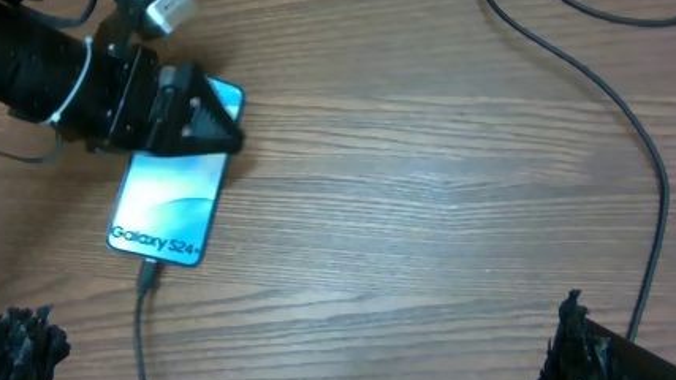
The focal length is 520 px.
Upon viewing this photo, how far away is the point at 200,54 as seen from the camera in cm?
45.8

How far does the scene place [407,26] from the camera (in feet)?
1.475

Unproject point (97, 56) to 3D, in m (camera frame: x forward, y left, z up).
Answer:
(0.314, 0.154, 0.086)

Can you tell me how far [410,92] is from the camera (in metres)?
0.437

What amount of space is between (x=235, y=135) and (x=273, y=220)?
8.4cm

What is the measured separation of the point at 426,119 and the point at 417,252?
110mm

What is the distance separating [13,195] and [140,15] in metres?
0.226

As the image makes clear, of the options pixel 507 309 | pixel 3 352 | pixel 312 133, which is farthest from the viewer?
pixel 312 133

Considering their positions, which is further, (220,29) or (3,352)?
(220,29)

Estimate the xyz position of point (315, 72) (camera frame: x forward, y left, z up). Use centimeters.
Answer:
(44.6, 2.0, 10.4)

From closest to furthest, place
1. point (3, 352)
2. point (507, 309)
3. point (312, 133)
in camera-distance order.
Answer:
point (3, 352) → point (507, 309) → point (312, 133)

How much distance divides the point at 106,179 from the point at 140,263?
0.268 ft

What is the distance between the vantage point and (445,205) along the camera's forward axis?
0.417 m

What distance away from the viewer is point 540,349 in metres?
0.392

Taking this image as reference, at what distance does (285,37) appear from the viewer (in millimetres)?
455

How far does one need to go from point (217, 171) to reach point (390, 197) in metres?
0.144

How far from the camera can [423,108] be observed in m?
0.434

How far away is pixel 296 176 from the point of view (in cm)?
42.9

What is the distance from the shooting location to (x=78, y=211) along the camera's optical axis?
0.436 meters

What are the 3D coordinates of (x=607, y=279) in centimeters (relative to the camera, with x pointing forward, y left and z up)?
(39.9, -19.9, -6.5)

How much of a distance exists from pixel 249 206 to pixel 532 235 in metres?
0.225

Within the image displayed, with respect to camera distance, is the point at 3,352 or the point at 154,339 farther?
the point at 154,339

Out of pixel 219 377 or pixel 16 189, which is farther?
pixel 16 189
